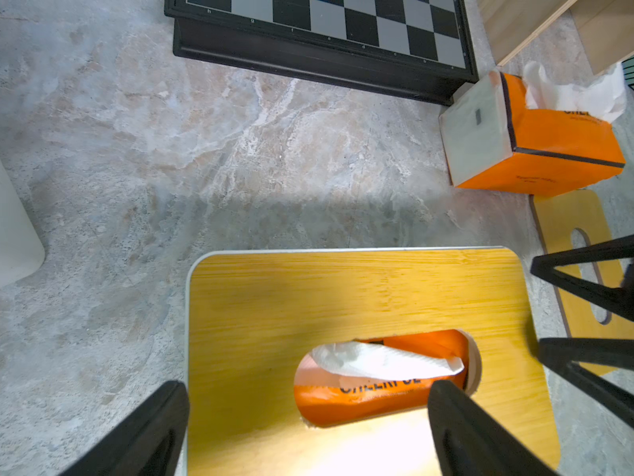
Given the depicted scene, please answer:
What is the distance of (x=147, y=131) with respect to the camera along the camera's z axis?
221 millimetres

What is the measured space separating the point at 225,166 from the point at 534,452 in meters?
0.292

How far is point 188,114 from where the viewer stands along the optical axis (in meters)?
0.234

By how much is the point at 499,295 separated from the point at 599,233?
30.3 cm

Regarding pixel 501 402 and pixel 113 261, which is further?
pixel 113 261

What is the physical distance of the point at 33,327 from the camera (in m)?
0.171

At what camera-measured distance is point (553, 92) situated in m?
0.243

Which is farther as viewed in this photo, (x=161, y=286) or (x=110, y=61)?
(x=110, y=61)

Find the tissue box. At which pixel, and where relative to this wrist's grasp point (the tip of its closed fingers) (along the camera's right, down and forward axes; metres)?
(301, 296), offset (-0.005, -0.021, 0.055)

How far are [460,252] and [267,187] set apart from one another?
0.163m

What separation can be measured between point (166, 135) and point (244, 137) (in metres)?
0.065

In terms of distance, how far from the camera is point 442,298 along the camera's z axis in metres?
0.175

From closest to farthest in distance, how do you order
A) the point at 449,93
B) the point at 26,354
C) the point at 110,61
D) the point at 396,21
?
the point at 26,354 → the point at 110,61 → the point at 396,21 → the point at 449,93

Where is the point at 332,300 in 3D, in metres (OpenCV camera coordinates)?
(0.008, 0.034, 0.153)

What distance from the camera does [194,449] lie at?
119 mm

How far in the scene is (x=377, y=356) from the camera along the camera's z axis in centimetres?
15.2

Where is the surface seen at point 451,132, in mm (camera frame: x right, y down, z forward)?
(150, -110, 305)

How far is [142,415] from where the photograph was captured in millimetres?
73
